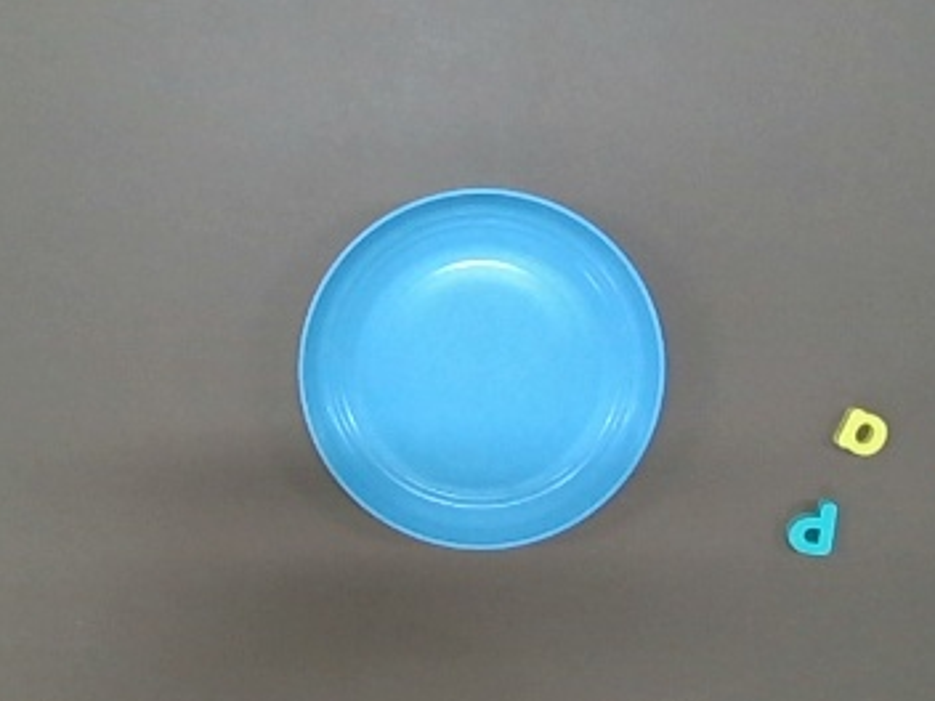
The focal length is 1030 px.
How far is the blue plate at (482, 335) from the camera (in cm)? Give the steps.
Physical size ≈ 19.6 cm
Opposite edges: (298, 369), (662, 369)
Size in pixels = 662 − 298 = 364 px
Distance from the camera = focal length × physical size / size in pixels = 1030 × 19.6 / 364 = 55.5 cm
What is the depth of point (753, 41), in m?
0.557
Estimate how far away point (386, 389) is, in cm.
57.4
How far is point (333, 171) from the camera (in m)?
0.568
